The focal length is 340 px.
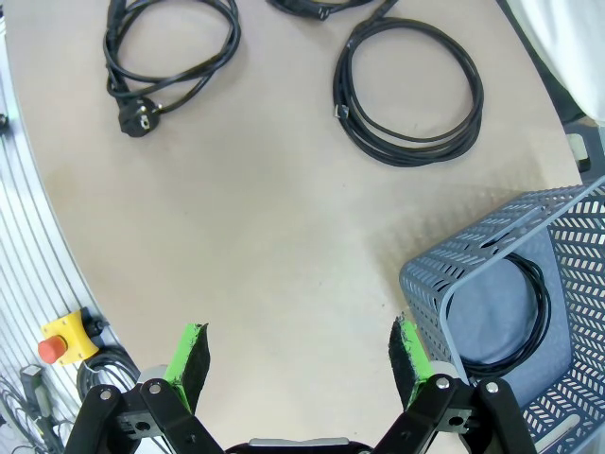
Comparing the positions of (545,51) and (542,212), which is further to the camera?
(545,51)

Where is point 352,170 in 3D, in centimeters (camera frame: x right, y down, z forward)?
(4.8, -6.2, 32.9)

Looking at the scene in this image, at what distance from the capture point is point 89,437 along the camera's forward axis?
0.207 feet

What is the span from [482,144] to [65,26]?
52.1cm

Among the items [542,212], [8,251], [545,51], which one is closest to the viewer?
[542,212]

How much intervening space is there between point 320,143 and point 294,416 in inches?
11.79

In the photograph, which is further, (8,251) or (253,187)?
(8,251)

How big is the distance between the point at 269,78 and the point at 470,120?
0.701ft

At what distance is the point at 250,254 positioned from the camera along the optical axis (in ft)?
1.092

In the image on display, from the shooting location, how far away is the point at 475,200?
0.338m

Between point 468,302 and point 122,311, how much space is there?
381 millimetres

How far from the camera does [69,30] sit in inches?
11.62

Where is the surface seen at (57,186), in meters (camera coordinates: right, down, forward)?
(-0.279, -0.054, 0.315)

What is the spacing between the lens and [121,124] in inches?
11.48

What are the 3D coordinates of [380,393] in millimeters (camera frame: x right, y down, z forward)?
(89, 182, 355)

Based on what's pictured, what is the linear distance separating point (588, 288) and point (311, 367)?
33.9cm

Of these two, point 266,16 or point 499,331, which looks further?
point 499,331

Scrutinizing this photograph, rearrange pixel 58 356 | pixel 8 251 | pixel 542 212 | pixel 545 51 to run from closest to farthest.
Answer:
pixel 542 212
pixel 545 51
pixel 58 356
pixel 8 251

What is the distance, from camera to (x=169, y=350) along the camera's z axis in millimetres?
340

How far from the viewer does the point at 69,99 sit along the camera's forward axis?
30.6 cm

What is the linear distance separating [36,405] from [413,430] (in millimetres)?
715

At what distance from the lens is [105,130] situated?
313mm

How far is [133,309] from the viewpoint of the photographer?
33.3 centimetres
